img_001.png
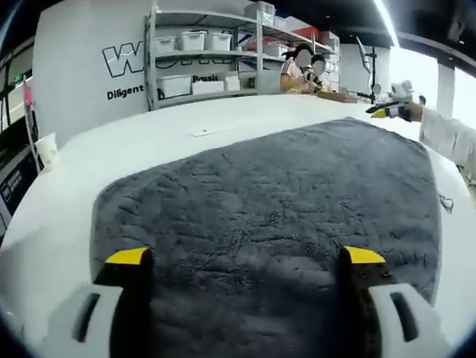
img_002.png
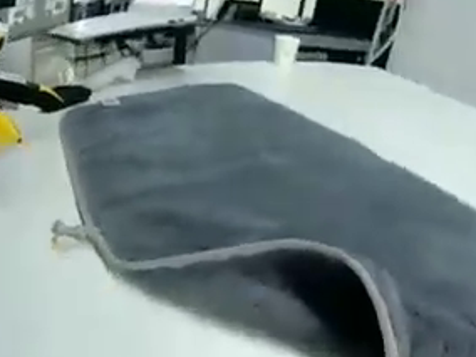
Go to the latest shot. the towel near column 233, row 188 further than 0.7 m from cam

no

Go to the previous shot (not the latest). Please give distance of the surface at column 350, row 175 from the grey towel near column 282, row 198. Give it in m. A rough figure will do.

0.11

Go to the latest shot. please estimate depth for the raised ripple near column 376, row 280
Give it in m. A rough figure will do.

0.16

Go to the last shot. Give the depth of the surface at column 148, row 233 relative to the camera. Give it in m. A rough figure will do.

0.26

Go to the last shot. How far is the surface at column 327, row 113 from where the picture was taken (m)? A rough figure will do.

0.57

